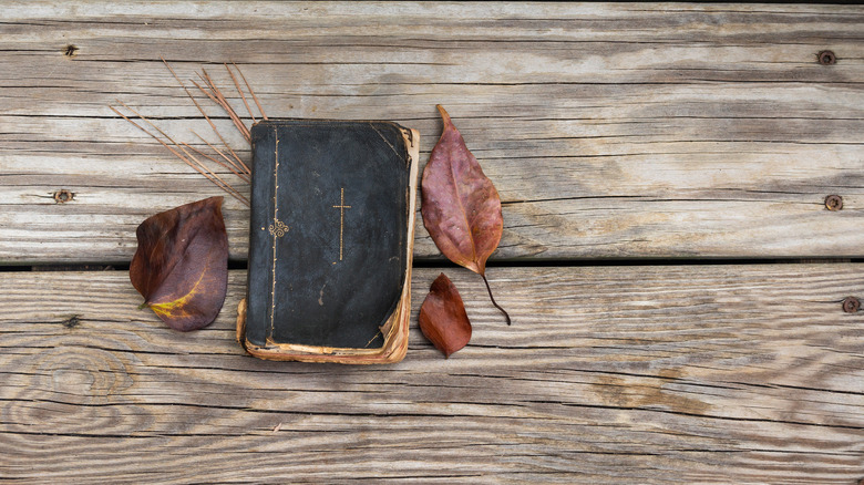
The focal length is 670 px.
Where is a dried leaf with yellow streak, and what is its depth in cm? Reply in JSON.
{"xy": [183, 264], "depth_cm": 35.3}
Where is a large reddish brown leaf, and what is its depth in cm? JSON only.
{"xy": [461, 205], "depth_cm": 36.5}
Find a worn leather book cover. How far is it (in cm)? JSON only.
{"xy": [330, 241], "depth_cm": 34.8}
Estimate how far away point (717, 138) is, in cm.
39.1
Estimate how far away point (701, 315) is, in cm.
38.1
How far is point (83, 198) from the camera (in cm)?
37.7
